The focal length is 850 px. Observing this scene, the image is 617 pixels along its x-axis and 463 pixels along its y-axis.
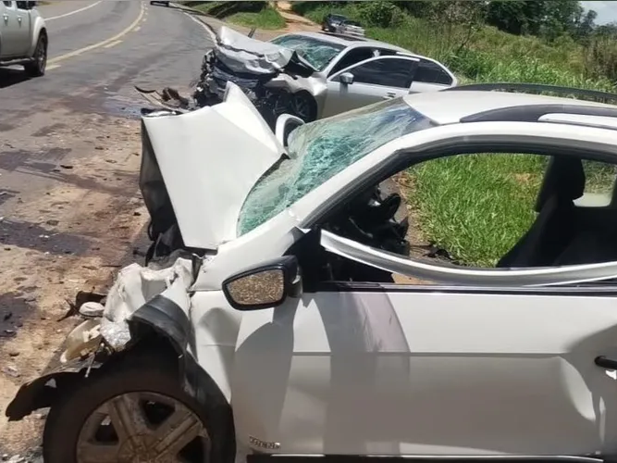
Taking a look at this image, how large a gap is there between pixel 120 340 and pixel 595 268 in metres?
1.68

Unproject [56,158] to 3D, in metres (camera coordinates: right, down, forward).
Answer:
(-2.81, -0.81, 9.48)

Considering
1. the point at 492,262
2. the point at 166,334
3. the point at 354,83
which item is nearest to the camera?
the point at 166,334

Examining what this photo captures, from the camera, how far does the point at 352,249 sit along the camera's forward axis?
3.06 metres

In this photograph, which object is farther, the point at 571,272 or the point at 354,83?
the point at 354,83

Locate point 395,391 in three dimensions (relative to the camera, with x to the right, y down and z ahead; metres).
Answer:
(0.30, 0.55, 2.96)

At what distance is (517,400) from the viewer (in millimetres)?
2986

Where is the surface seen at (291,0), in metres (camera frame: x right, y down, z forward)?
(-0.33, -4.51, 16.70)

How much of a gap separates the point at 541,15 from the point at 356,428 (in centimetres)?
923

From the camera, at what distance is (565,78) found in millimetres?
14918

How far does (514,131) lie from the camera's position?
3116mm

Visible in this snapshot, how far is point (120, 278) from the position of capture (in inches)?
129

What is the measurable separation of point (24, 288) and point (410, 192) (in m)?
2.81

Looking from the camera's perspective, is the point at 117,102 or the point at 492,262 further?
the point at 117,102

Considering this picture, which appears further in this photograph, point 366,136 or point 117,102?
point 117,102

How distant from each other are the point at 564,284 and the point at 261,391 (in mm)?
1121

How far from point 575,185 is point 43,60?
524 inches

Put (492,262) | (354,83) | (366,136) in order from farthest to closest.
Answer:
(354,83)
(492,262)
(366,136)

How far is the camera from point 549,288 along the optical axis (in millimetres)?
3009

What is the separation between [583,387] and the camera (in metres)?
2.96

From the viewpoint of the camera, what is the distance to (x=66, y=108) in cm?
1260

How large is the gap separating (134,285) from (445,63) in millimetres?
19848

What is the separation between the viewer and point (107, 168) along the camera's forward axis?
946 centimetres
